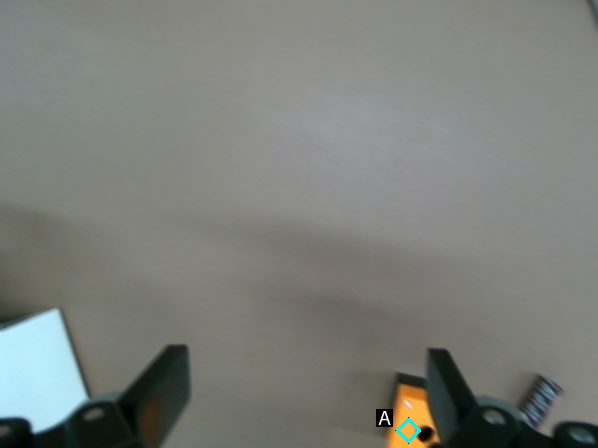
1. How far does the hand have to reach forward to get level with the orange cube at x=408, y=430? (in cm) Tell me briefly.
28.6 cm ahead.
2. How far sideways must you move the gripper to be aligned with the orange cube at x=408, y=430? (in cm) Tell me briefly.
Estimate: 9.6 cm to the right.
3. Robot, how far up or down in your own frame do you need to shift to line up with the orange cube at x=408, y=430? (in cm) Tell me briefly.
Should be 23.5 cm down.
